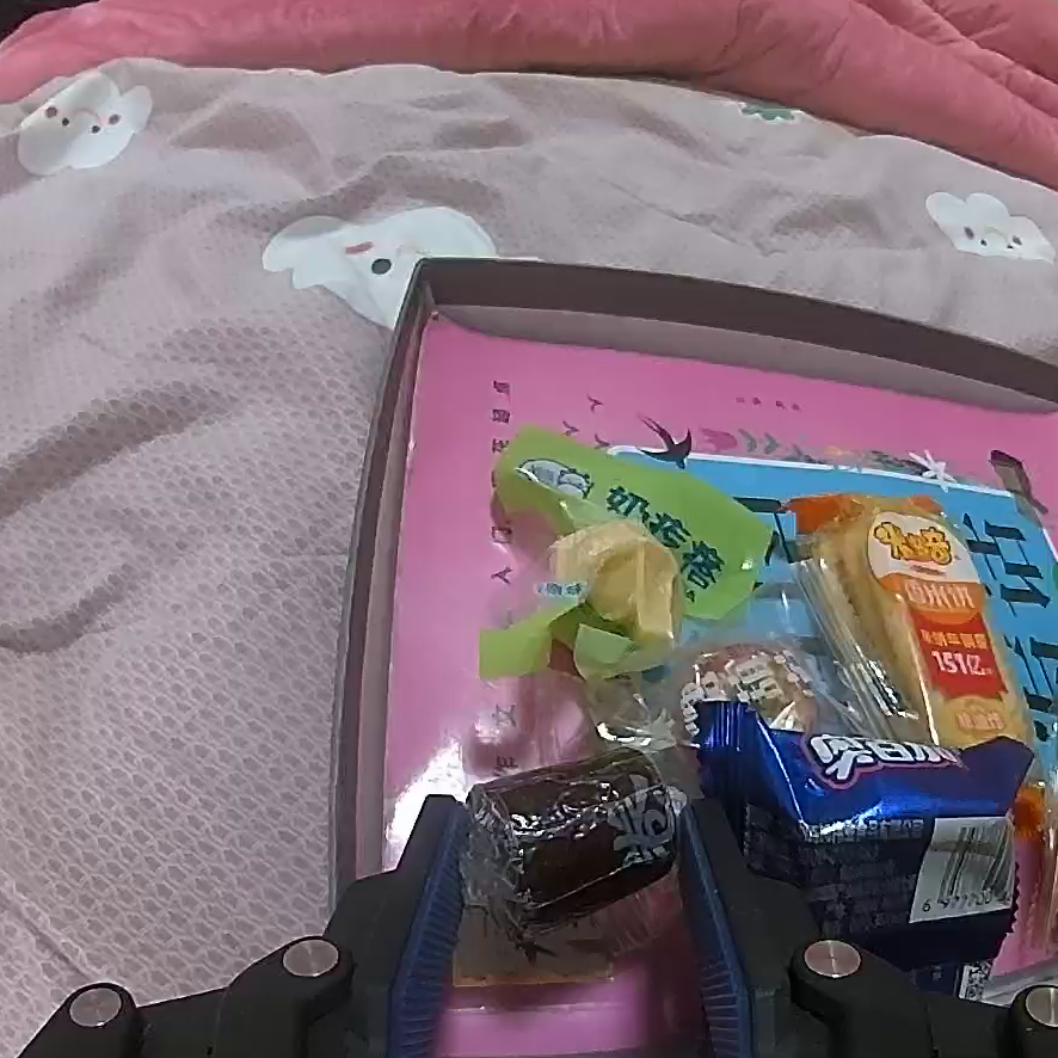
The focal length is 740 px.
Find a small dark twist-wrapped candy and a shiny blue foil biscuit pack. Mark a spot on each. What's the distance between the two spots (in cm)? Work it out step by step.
Small dark twist-wrapped candy: pixel (565, 842), depth ≈ 10.6 cm
Shiny blue foil biscuit pack: pixel (890, 836), depth ≈ 11.4 cm
Difference across the image ≈ 5.5 cm
Depth difference = 11.4 - 10.6 = 0.8 cm
Straight-line distance = √(difference across the image² + depth difference²) = √(5.5² + 0.8²) = 5.6 cm
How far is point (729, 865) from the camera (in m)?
0.097
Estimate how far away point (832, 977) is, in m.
0.072
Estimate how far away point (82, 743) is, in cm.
14.0
